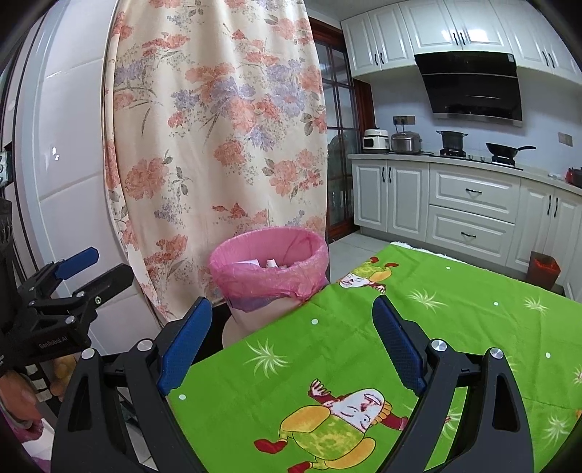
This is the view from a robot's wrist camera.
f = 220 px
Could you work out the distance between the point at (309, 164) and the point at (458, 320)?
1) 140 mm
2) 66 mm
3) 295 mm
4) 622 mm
4) 622 mm
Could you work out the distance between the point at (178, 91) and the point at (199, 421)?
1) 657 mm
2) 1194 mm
1) 657 mm
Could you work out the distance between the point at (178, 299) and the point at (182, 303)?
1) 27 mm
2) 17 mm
2) 17 mm
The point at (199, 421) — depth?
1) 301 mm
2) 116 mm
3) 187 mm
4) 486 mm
3) 187 mm
